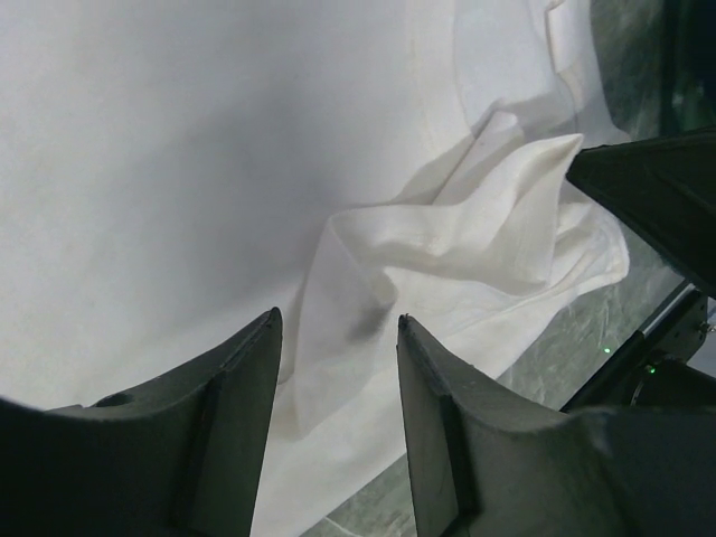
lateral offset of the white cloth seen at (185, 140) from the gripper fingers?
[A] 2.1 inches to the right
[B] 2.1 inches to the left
B
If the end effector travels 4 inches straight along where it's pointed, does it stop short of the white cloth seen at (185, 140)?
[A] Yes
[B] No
B
